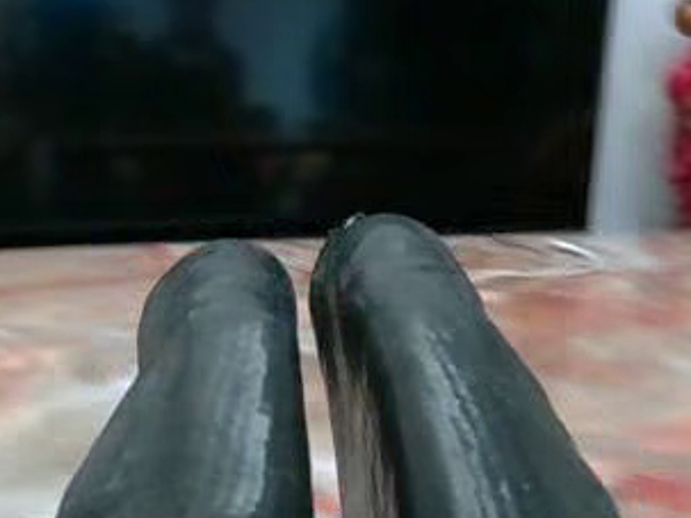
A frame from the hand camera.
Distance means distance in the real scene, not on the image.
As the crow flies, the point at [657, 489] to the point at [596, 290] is 0.382 m.
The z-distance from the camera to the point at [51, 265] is 0.829 m.
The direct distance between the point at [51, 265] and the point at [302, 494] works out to 0.807 m.
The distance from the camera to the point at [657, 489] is 0.435 m.
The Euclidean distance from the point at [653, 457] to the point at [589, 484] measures 0.428 m.
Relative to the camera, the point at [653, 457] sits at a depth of 0.466 m.
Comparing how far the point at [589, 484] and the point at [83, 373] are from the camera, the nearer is the point at [589, 484].
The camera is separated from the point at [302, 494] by 0.067 m.
